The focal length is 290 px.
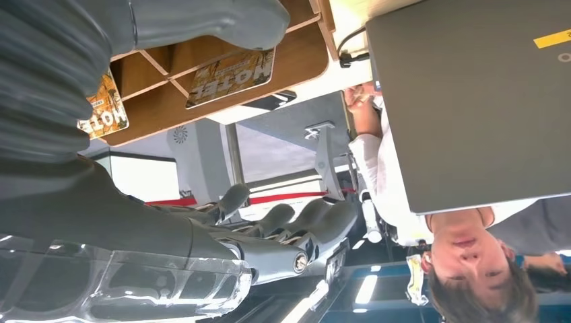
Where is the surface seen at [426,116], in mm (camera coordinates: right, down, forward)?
(134, -46, 273)

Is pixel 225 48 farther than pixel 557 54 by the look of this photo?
No

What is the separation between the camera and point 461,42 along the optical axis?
0.287m

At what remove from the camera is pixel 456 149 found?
0.252 metres

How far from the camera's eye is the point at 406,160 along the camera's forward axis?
0.266 metres

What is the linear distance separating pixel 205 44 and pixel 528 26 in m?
0.297

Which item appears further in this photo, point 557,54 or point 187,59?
point 557,54

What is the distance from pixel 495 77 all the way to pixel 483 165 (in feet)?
0.289

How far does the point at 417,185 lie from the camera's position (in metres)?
0.253

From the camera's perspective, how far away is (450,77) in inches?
10.94

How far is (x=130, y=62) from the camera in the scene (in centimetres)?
19.4

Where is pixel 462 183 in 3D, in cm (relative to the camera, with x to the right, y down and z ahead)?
(14.9, 1.5, 24.0)

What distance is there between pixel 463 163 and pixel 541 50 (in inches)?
5.03

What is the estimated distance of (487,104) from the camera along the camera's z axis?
256 millimetres

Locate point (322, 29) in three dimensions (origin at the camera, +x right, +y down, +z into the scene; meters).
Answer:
(0.021, -0.074, 0.158)

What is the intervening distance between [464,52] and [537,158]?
12.1cm

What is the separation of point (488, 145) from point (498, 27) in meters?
0.127

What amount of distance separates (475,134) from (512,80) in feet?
0.201

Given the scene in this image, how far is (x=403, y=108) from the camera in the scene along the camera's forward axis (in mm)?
285

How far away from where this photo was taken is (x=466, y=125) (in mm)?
256
